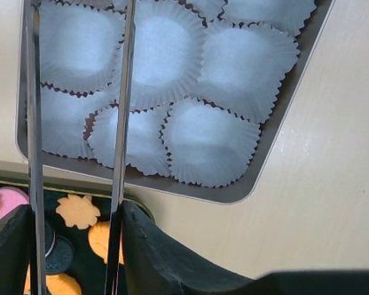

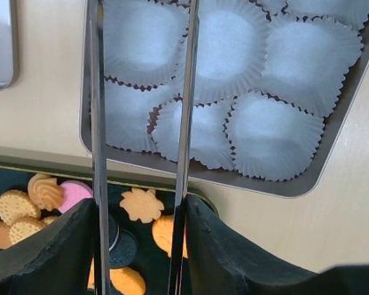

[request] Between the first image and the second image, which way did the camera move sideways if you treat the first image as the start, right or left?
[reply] Left.
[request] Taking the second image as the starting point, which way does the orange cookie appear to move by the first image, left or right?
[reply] Left.
